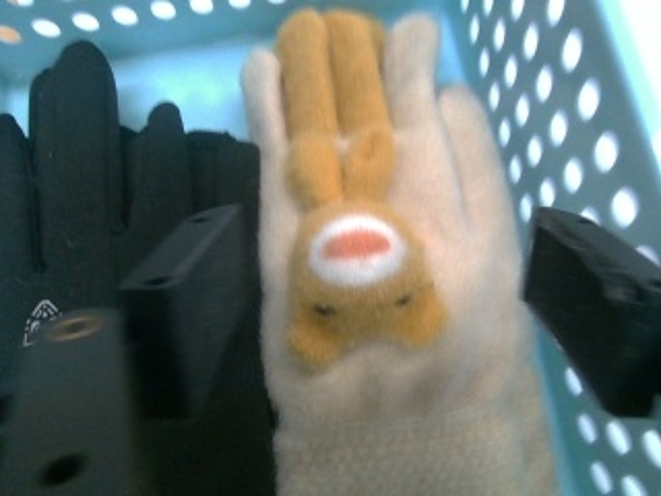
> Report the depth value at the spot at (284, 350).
around 14.0 cm
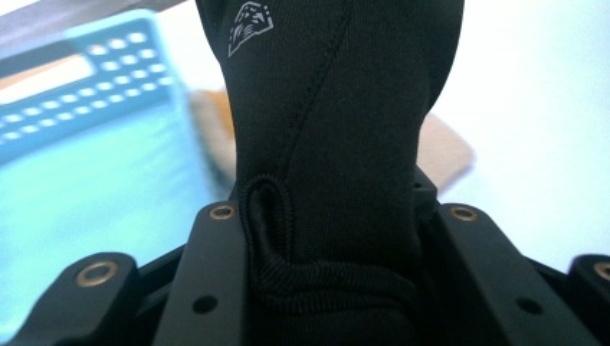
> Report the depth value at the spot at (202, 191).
around 25.3 cm
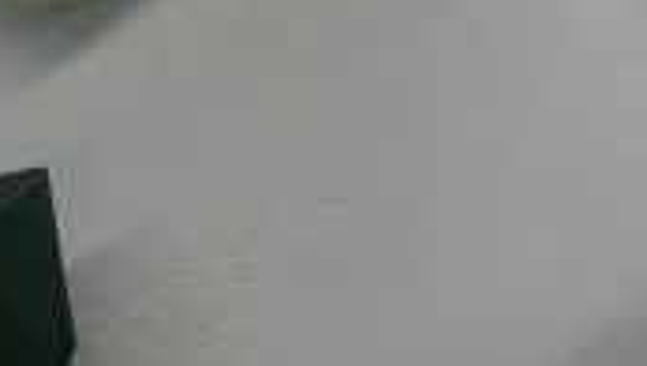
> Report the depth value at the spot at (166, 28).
around 12.1 cm
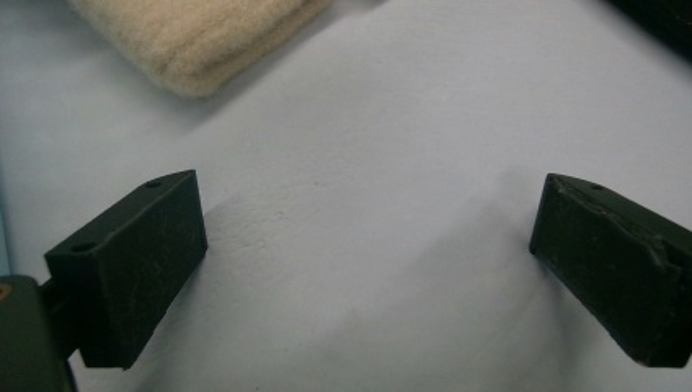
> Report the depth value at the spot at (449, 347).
around 9.0 cm
